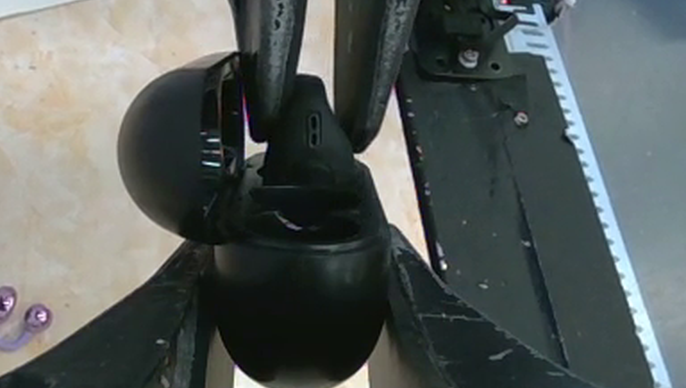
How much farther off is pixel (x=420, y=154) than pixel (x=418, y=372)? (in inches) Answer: 15.1
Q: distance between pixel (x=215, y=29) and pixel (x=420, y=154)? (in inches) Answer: 5.9
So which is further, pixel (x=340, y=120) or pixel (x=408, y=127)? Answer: pixel (x=408, y=127)
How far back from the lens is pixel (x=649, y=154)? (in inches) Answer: 21.2
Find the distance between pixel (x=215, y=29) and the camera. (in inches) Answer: 18.6
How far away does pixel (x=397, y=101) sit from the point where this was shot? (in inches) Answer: 19.6
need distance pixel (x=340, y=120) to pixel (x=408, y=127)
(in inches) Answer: 14.0
